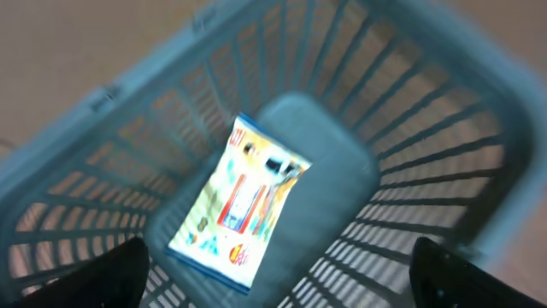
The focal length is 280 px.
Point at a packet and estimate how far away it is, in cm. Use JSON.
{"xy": [219, 242], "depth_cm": 40.7}
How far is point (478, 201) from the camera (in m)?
0.232
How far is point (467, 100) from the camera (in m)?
0.264
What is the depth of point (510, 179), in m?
0.220
